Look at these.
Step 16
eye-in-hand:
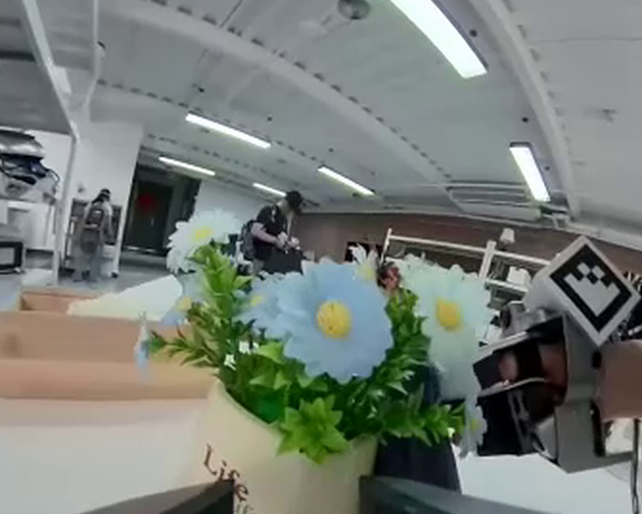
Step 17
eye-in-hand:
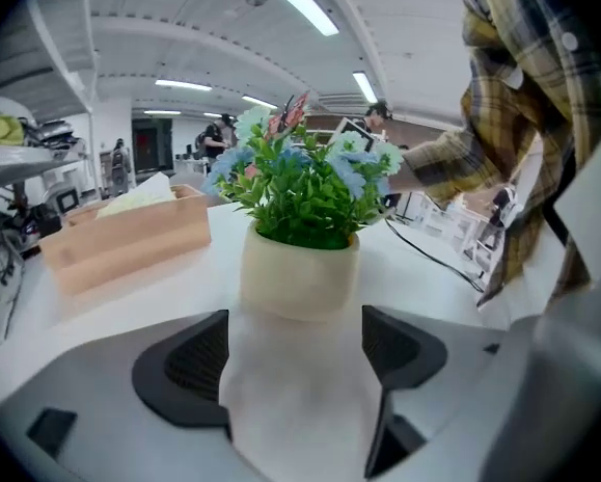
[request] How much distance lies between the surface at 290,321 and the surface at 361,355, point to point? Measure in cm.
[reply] 7.4 cm.
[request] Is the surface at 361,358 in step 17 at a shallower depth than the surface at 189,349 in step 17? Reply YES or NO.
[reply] NO.
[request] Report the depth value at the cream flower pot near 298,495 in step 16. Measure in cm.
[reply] 11.5 cm.
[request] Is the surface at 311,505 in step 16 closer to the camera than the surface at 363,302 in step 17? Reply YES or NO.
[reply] YES.
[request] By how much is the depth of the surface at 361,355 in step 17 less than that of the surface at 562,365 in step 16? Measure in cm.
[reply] 4.7 cm.
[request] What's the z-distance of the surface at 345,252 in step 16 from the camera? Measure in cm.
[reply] 580.3 cm.
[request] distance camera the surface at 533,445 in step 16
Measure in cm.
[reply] 16.9 cm.
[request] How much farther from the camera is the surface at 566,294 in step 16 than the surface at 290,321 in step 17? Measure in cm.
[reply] 3.2 cm.
